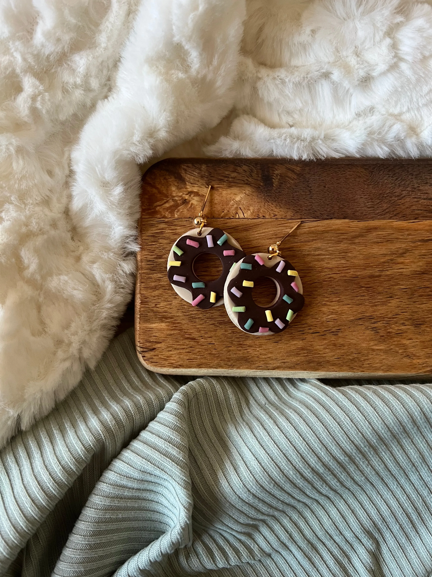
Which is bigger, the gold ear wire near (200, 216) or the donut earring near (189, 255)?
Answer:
The donut earring.
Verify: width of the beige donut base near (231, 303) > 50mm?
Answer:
Nope.
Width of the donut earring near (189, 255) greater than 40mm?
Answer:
Nope.
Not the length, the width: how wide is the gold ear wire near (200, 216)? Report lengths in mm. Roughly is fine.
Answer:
~5mm.
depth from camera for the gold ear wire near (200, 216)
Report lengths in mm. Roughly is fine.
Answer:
~228mm.
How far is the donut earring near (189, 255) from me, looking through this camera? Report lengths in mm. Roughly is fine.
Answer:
~221mm.
